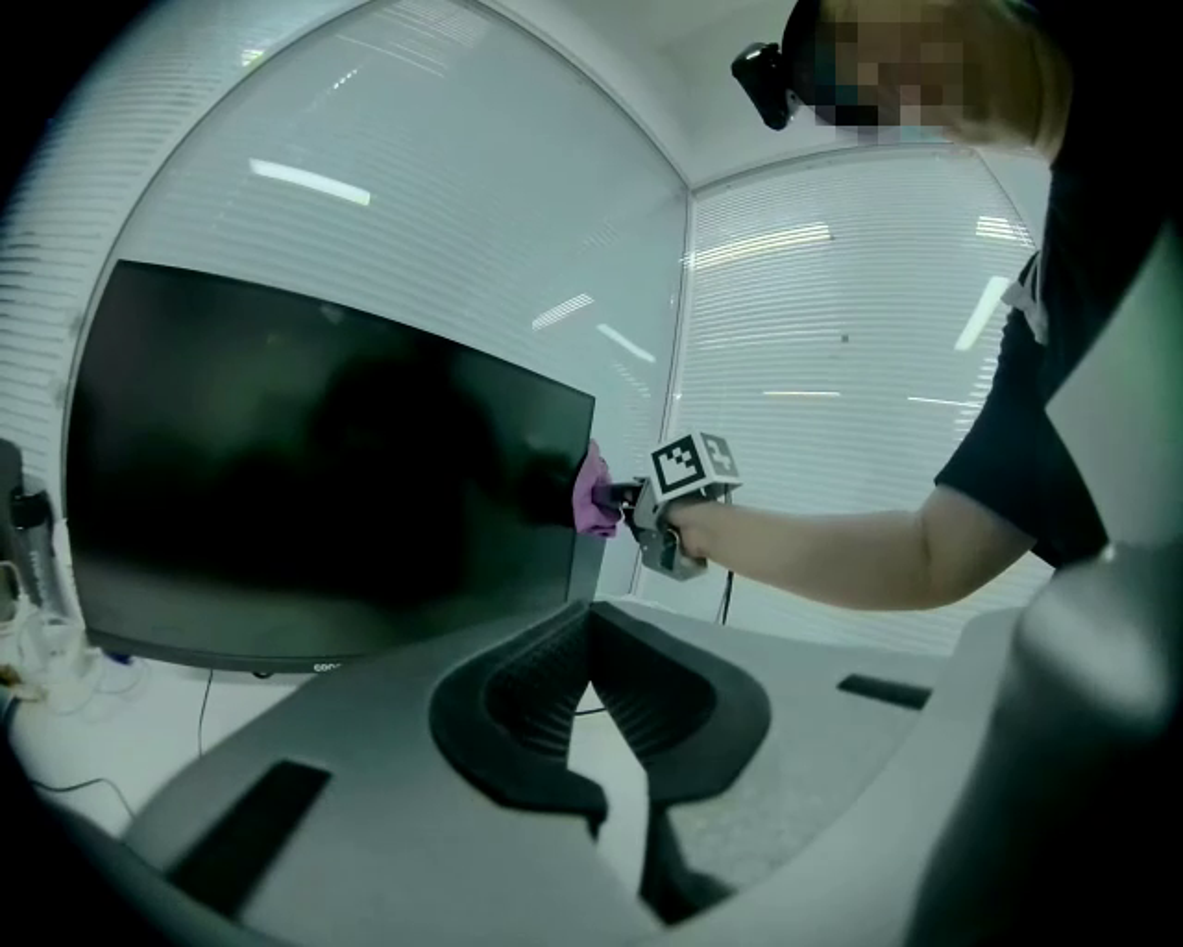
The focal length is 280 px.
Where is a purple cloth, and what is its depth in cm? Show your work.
Pixel: (594, 520)
Edges: (597, 442), (597, 535)
Span in pixels = 535 − 442 = 93 px
True span ≈ 14.4 cm
Distance from the camera = focal length × true span / span in pixels = 280 × 14.4 / 93 = 43.4 cm
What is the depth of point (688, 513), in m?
0.290
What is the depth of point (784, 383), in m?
0.653
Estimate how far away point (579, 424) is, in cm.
40.3
